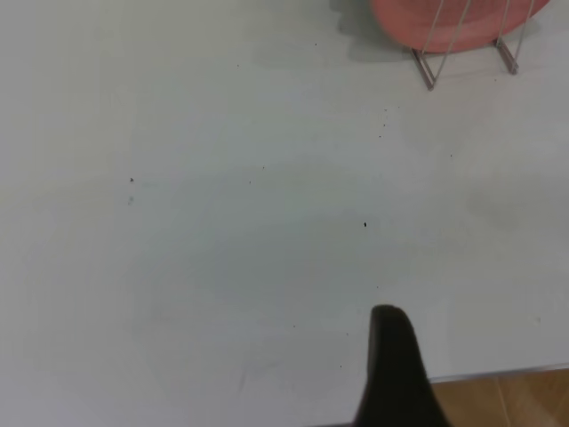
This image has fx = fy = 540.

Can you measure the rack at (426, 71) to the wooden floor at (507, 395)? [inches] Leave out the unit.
12.3
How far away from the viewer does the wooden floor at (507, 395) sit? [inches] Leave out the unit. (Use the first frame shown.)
16.1
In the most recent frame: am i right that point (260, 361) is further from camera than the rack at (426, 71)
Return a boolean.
False
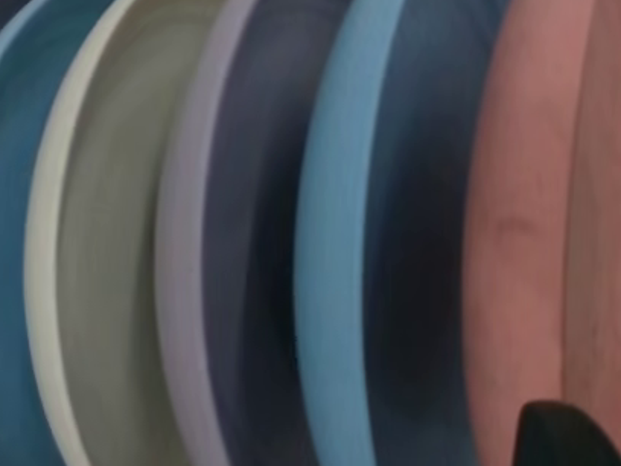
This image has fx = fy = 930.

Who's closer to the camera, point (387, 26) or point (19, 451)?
point (387, 26)
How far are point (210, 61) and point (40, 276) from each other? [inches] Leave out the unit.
2.6
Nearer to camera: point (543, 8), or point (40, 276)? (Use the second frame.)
point (543, 8)
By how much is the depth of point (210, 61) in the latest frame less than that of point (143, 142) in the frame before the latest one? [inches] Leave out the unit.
12.0
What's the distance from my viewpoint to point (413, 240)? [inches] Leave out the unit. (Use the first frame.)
18.2
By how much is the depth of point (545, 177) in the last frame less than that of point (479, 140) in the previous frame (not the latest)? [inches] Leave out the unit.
13.2
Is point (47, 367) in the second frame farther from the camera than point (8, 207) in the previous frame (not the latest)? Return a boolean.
False
